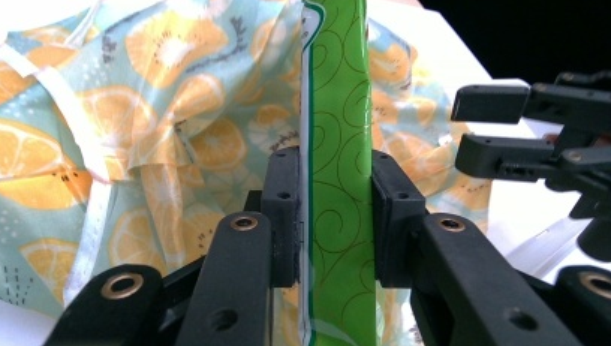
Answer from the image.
### Measure the green packet at (337, 175) to the surface at (432, 177), straight line. (in millimetres)
176 mm

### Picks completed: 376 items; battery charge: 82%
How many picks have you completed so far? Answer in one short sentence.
I have completed 376 picks.

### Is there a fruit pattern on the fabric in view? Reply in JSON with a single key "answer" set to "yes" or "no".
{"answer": "yes"}

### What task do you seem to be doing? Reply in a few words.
Picking up a packet.

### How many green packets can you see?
There is one green packet.

